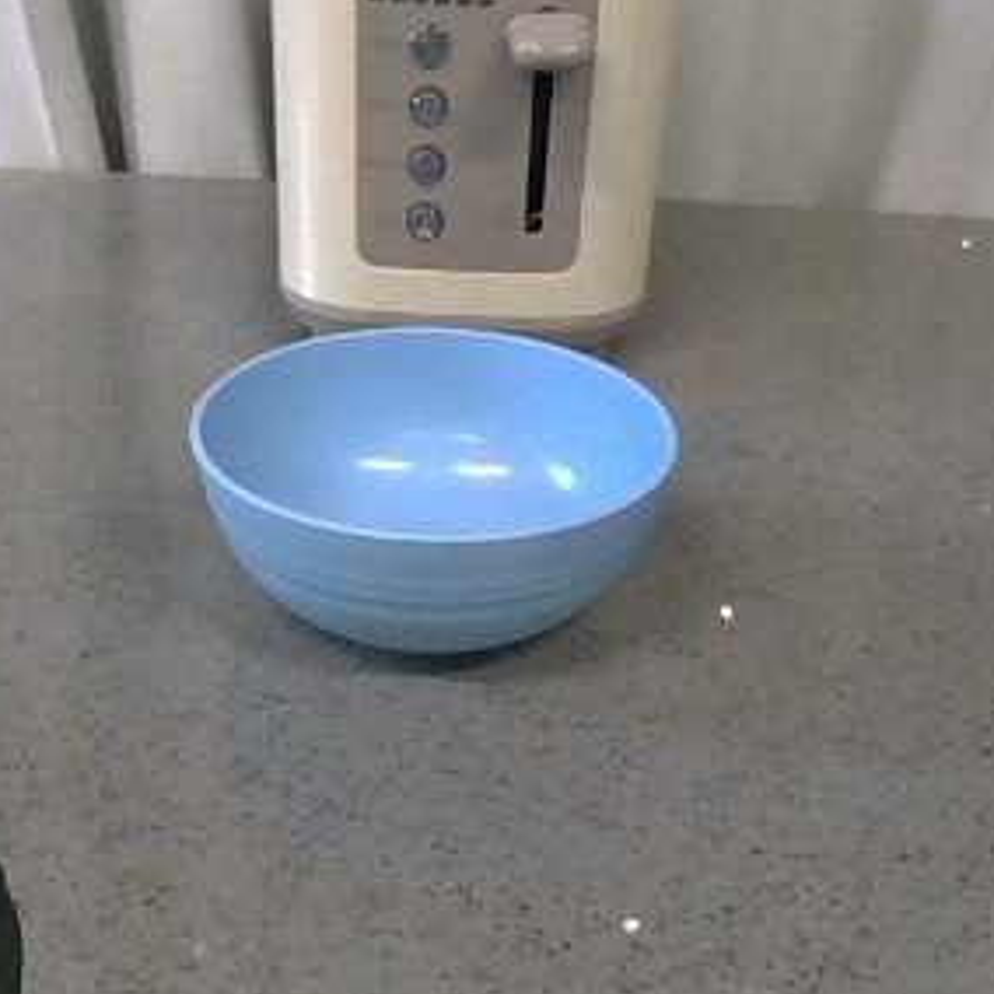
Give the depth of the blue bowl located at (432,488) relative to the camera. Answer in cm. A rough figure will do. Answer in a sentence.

Along the camera's viewing axis, the blue bowl located at (432,488) is 46 cm out.

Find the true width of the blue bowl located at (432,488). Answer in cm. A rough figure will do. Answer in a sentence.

Measured across, the blue bowl located at (432,488) comes to 12 cm.

